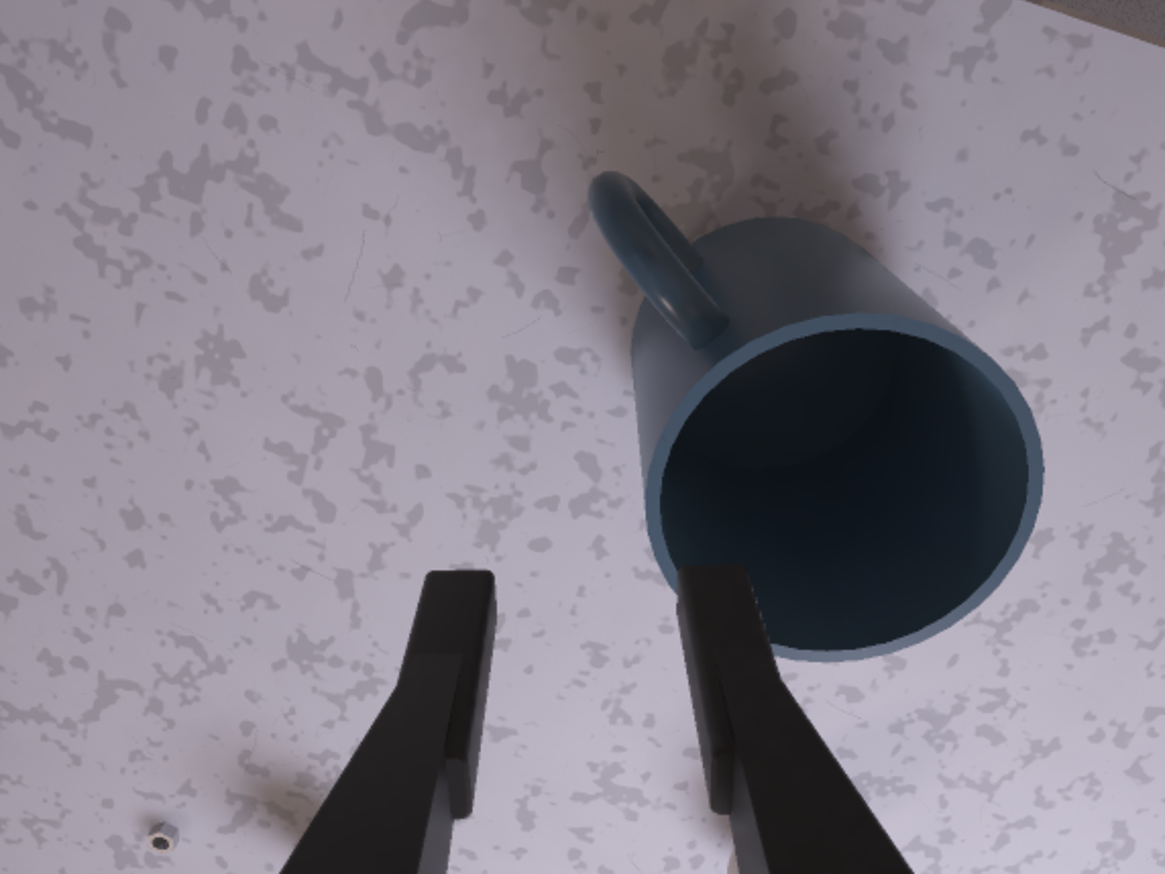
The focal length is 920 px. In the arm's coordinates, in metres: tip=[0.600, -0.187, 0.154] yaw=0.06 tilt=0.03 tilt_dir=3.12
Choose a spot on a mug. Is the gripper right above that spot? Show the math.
Mug: pixel (817, 430)
Spot straight below the gripper: (592, 320)
Offset right in the picture ≈ 0.066 m
Offset up in the picture ≈ -0.034 m
Picture right, in the arm's axes = (cos(yaw), sin(yaw)) = (cos(0.06), sin(0.06)) = (0.998, 0.060)
Picture up, in the arm's axes = (-sin(yaw), cos(yaw)) = (-0.060, 0.998)
Move = offset right · picture right + offset up · picture up = 0.066 · (0.998, 0.060) + (-0.034) · (-0.060, 0.998) = (0.068, -0.030) m
New position = tip + move = (0.600, -0.187) + (0.068, -0.030) = (0.668, -0.217) m
Length of the move = √(0.068² + (-0.030)²) = 0.074 m
Lined up (within 0.02 m)? 0.074 ≥ 0.02, so no
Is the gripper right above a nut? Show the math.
Nut: pixel (163, 838)
Spot straight below the gripper: (592, 320)
Offset right in the picture ≈ -0.164 m
Offset up in the picture ≈ -0.201 m
Picture right, in the arm's axes = (cos(yaw), sin(yaw)) = (cos(0.06), sin(0.06)) = (0.998, 0.060)
Picture up, in the arm's axes = (-sin(yaw), cos(yaw)) = (-0.060, 0.998)
Move = offset right · picture right + offset up · picture up = -0.164 · (0.998, 0.060) + (-0.201) · (-0.060, 0.998) = (-0.152, -0.210) m
New position = tip + move = (0.600, -0.187) + (-0.152, -0.210) = (0.448, -0.397) m
Length of the move = √((-0.152)² + (-0.210)²) = 0.259 m
Lined up (within 0.02 m)? 0.259 ≥ 0.02, so no
